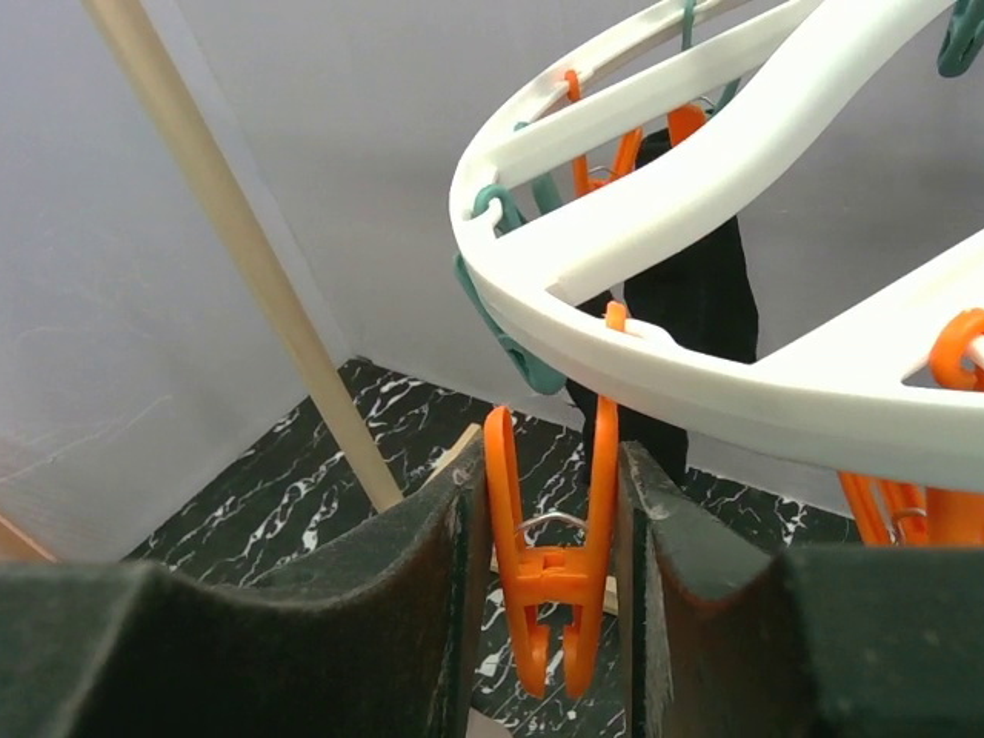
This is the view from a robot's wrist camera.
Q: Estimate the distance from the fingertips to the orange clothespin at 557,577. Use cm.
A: roughly 2.9 cm
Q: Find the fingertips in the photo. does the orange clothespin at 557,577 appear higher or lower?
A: lower
